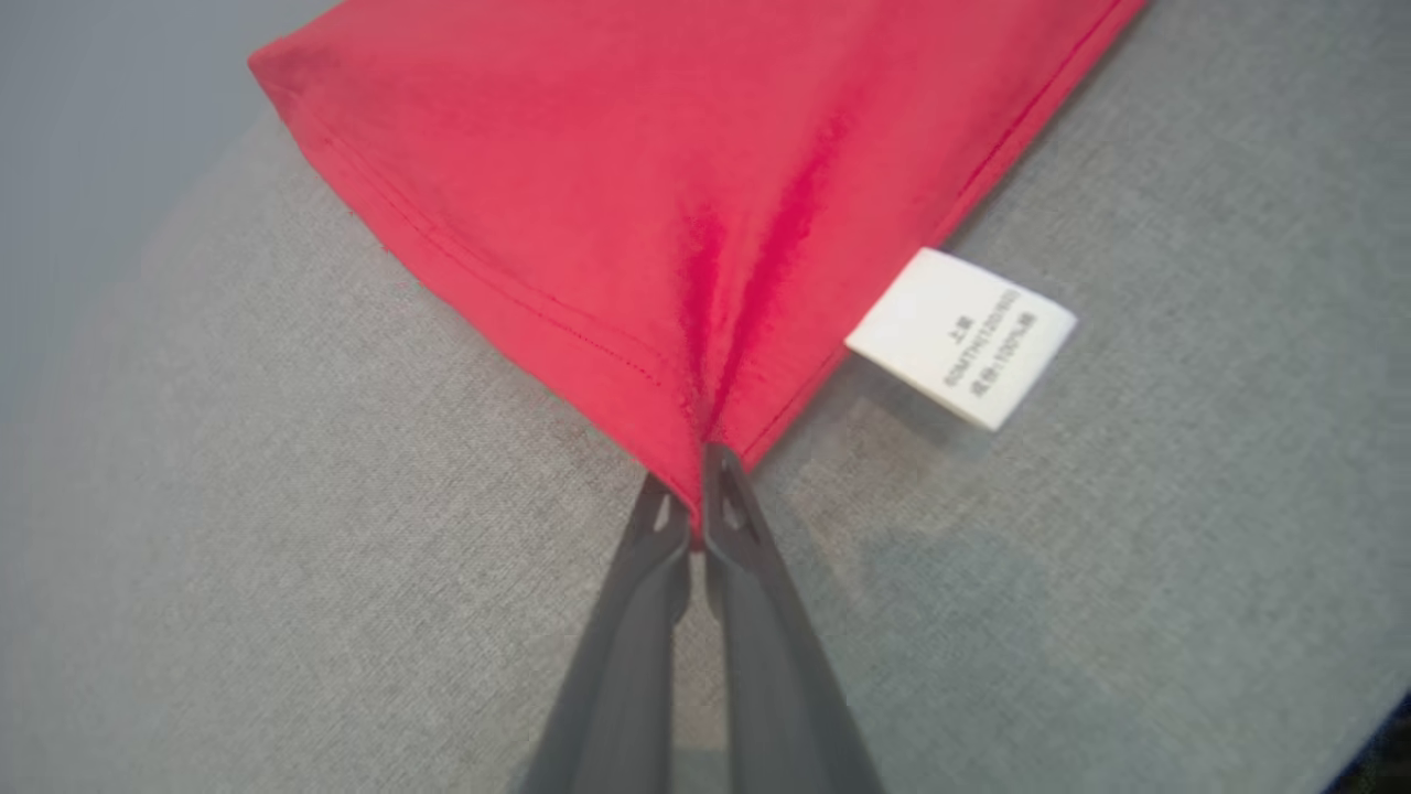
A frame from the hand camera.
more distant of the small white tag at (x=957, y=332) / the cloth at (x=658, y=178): The cloth.
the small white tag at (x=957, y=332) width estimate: 3.2 cm.
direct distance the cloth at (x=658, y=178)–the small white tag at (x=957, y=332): 9.5 cm.
